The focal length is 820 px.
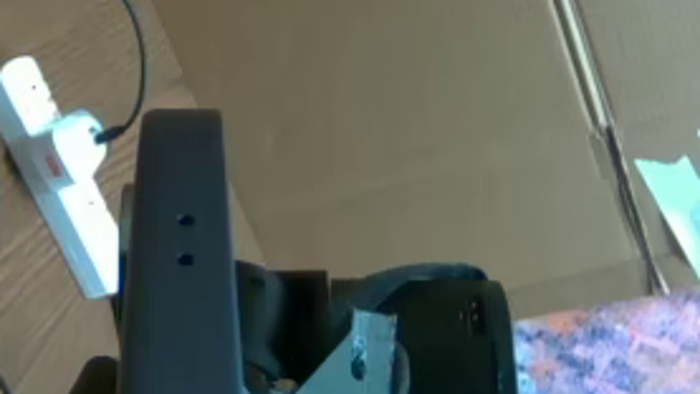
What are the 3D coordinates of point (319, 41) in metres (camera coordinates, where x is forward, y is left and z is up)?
(0.973, 0.037, 0.184)

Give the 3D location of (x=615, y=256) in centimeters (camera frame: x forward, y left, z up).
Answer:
(105.0, -30.2, -6.5)

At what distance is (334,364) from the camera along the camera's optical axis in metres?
0.18

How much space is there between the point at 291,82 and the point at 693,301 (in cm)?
53.5

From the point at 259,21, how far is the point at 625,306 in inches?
21.94

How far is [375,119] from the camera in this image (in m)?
1.01

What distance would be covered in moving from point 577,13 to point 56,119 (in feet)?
1.92

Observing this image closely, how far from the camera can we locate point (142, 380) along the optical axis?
0.07m

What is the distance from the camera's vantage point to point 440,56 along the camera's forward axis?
969 millimetres

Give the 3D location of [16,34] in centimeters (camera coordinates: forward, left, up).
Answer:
(65.9, 28.5, 13.8)

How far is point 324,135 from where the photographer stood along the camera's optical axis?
1.02 metres

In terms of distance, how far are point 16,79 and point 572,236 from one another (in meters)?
0.69

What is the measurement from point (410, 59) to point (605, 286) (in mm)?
361

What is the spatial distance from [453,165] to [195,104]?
0.32m

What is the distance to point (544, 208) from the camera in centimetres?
103.3

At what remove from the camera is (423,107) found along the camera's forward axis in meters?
1.00

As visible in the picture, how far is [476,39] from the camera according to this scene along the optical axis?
3.140 feet

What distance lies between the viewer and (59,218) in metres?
0.64
